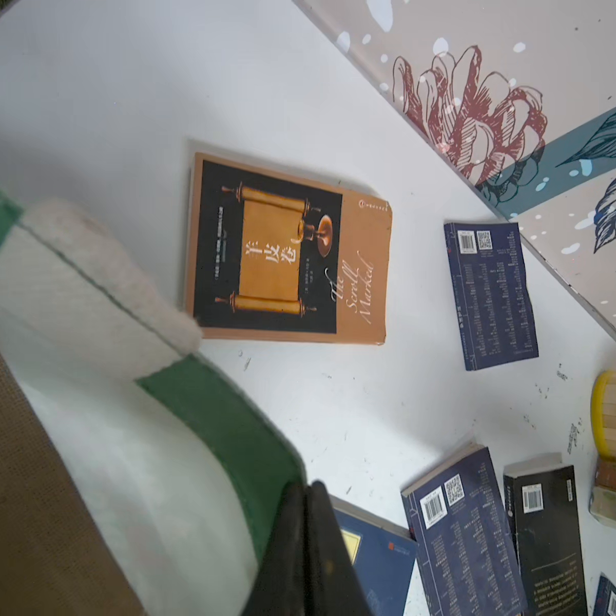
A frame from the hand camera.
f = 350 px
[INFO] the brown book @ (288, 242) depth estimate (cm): 33
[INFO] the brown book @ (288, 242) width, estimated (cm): 15
